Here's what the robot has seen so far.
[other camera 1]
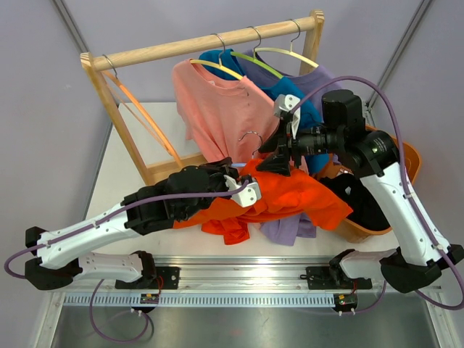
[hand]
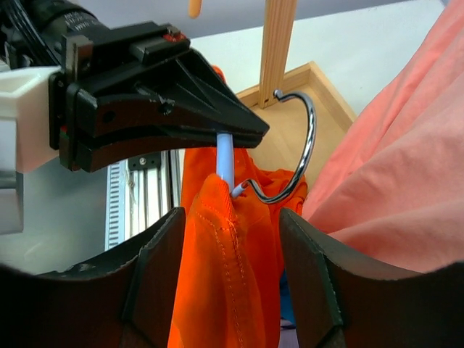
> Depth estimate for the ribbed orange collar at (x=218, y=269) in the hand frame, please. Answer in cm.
14.1 cm.
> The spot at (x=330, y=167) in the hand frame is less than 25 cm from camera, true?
No.
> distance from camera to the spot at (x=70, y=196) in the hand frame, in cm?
60.1 cm.
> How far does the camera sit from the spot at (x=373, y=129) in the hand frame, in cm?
39.6 cm.
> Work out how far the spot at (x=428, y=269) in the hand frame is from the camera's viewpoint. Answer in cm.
14.3 cm.
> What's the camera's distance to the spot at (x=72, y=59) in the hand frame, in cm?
12.9 cm.
